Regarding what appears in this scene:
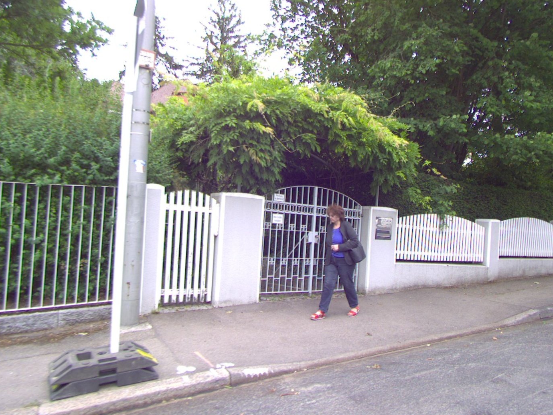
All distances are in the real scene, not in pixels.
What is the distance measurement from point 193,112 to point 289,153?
265cm

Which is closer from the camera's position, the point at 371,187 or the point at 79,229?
the point at 79,229

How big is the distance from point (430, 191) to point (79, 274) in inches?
274

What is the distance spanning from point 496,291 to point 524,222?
11.0 feet

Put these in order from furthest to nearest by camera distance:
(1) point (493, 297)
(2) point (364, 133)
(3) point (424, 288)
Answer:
(3) point (424, 288), (1) point (493, 297), (2) point (364, 133)

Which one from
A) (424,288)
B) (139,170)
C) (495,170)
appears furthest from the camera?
(495,170)

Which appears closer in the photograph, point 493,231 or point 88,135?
point 88,135

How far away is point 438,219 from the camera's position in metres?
8.33

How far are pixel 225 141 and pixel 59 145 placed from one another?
2.05 metres

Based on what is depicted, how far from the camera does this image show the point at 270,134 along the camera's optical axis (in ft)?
19.6

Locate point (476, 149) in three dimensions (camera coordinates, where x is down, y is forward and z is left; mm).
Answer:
(-1292, 9361, -4675)

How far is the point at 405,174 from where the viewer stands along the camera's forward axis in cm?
716

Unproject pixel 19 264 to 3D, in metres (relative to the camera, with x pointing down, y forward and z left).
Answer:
(0.66, 4.71, 3.12)

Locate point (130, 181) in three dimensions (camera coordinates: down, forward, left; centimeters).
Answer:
(-30, 460, 172)

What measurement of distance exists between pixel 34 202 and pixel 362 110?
4.47 metres

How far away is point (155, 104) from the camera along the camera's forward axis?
6178 millimetres

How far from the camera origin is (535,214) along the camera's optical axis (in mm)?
11131

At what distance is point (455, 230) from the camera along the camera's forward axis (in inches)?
341

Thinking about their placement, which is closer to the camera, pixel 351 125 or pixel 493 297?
pixel 351 125

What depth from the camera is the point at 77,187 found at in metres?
4.81

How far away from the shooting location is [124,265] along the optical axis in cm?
448

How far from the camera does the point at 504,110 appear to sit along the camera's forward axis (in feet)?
26.9

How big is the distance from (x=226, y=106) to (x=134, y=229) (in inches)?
76.6
